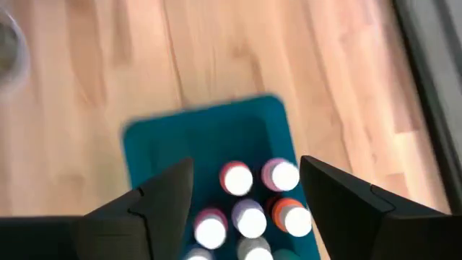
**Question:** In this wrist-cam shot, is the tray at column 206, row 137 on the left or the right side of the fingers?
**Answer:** left

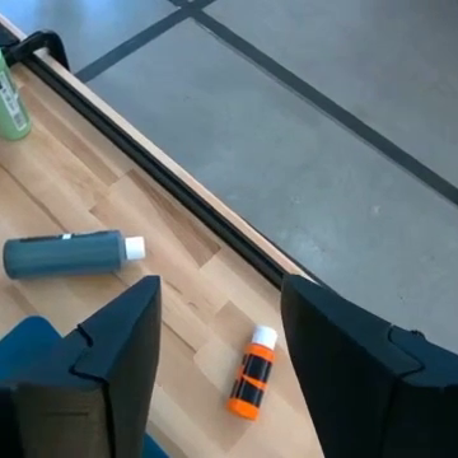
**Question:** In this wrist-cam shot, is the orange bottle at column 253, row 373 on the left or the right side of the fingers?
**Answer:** right

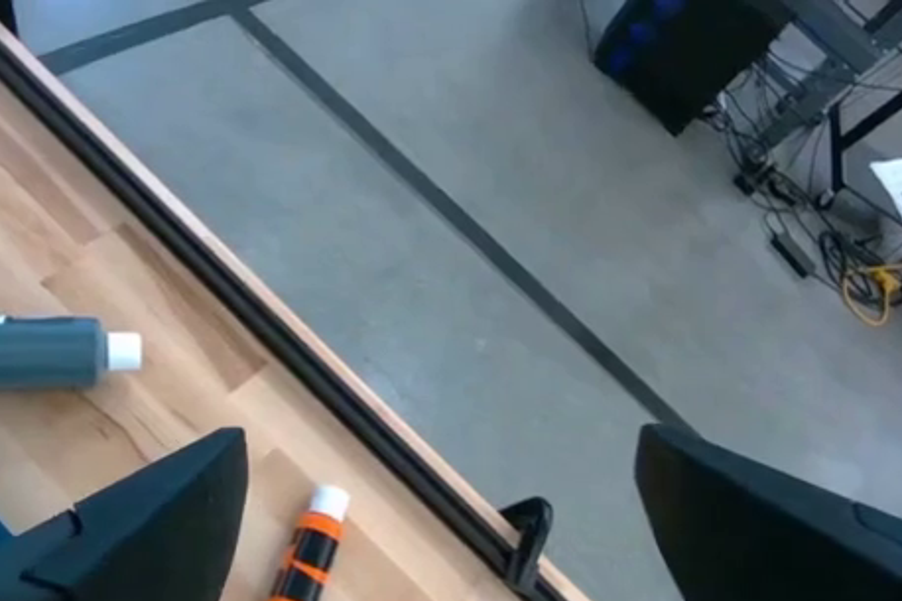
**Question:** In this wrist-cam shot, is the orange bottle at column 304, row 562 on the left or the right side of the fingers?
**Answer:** left

